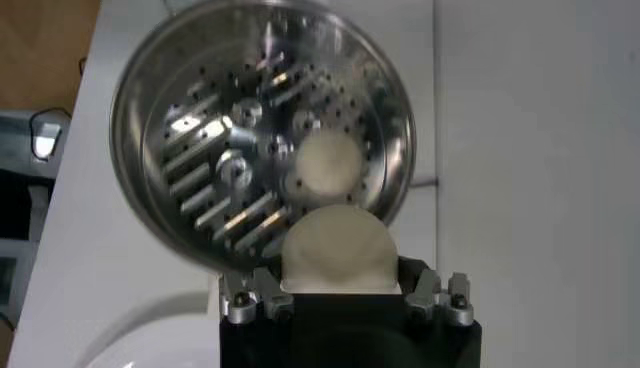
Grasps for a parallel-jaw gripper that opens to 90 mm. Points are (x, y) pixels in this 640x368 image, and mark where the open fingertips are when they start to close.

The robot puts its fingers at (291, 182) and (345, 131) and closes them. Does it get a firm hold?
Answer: Yes

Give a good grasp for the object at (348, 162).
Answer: [[310, 130], [339, 201]]

